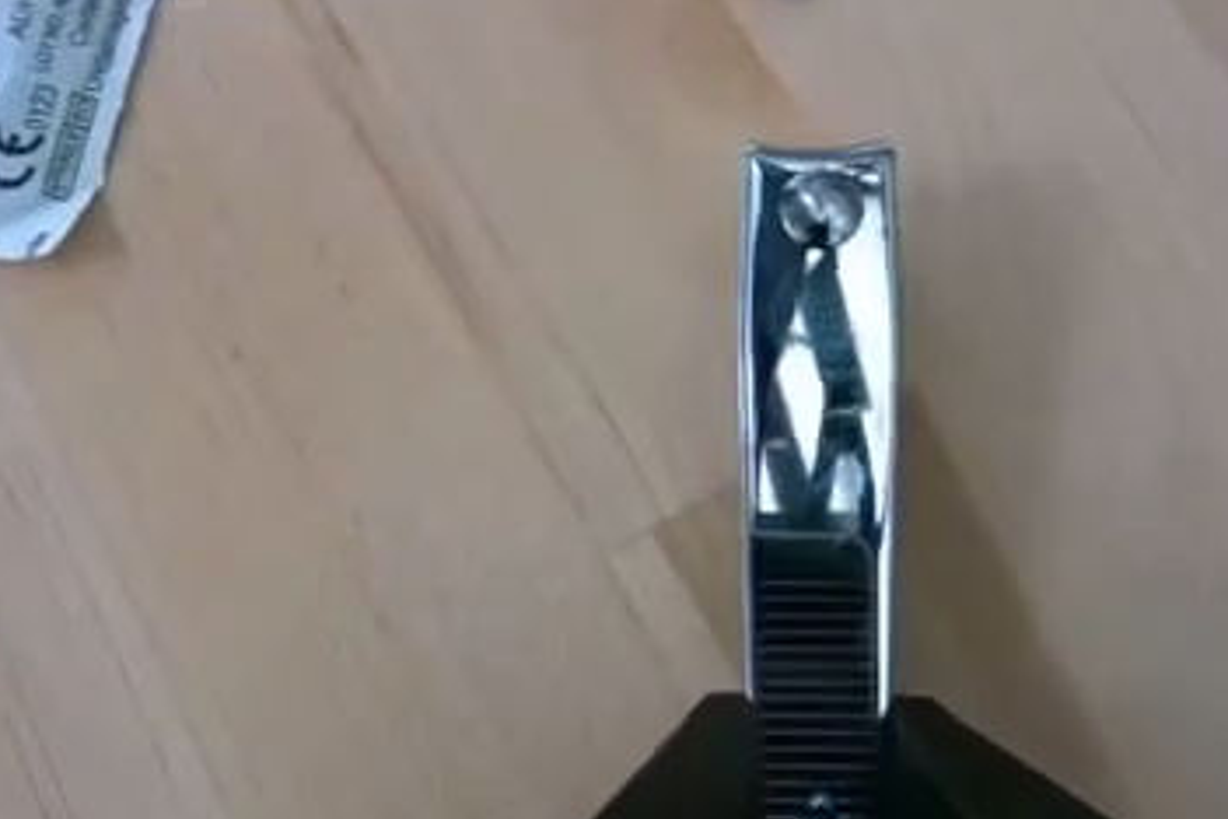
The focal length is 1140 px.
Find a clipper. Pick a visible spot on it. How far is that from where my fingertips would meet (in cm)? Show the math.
Where the fingertips would meet: at (822, 771), depth ≈ 11.0 cm
Clipper: at (823, 194), depth ≈ 9.8 cm
Ahead = object depth − fingertip depth = 9.8 − 11.0 = -1.2 cm
Right of the fingertips ≈ -0.1 cm
Down from the fingertips ≈ -5.2 cm
Distance = √(ahead² + right² + down²) = √((-1.2)² + (-0.1)² + (-5.2)²) = 5.3 cm
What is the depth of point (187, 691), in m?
0.100
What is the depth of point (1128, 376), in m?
0.105
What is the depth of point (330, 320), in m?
0.106
